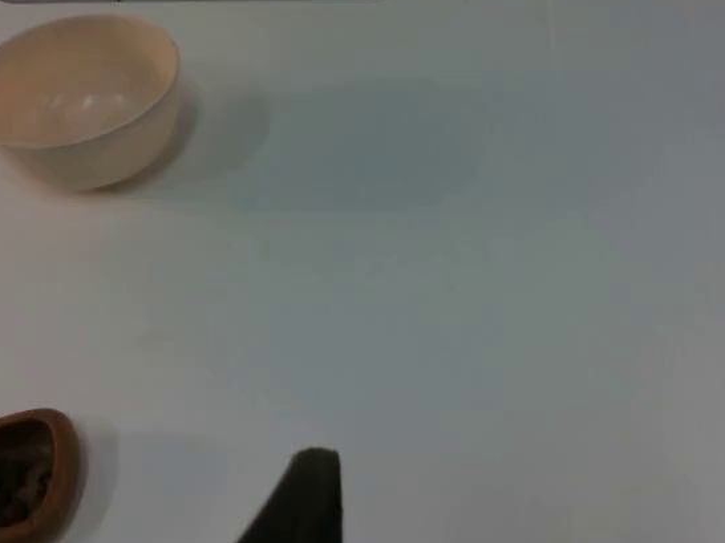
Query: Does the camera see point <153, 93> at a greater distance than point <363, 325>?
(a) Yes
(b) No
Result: a
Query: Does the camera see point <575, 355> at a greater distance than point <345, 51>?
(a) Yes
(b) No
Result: b
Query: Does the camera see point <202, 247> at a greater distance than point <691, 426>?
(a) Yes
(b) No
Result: a
